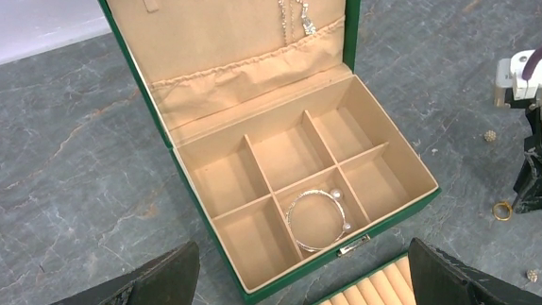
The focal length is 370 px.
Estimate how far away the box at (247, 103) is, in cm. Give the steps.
Physical size ≈ 23.2 cm
Edge pixels: (165, 142), (354, 54)
Size in the image = √((354 − 165)² + (142 − 54)²) = 208 px
Depth = focal length × physical size ÷ size in the image = 370 × 23.2 ÷ 208 = 41.3 cm
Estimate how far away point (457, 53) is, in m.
0.548
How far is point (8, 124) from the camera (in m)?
0.425
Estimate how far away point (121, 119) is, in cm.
44.3
